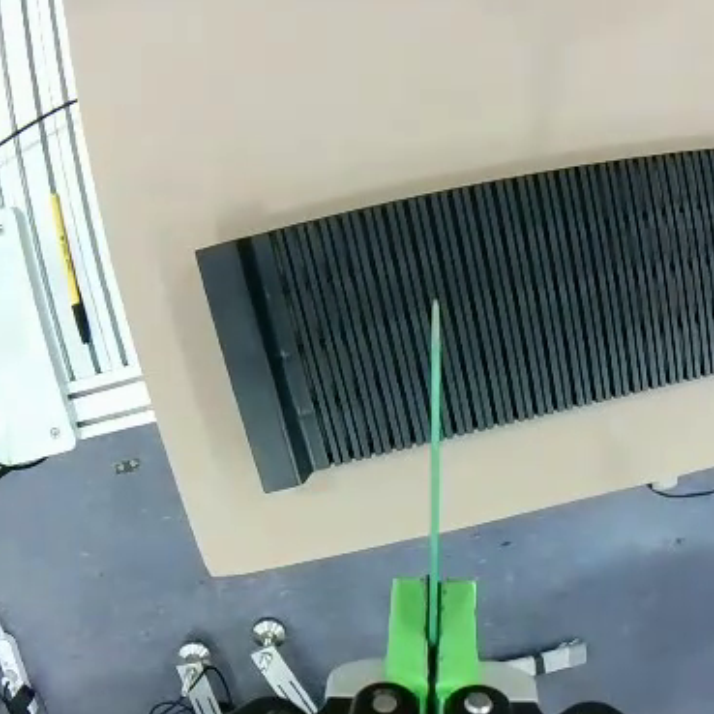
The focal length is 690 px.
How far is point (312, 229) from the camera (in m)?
0.46
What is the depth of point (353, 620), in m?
1.59
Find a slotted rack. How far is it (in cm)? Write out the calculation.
Position in the image: (536, 310)
Endpoints: (501, 181), (558, 410)
Size in pixels = √((558 - 501)² + (410 - 181)²) = 236 px
Physical size ≈ 17.7 cm
Distance = focal length · physical size / size in pixels = 690 · 17.7 / 236 = 51.8 cm
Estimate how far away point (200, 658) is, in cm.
154.0
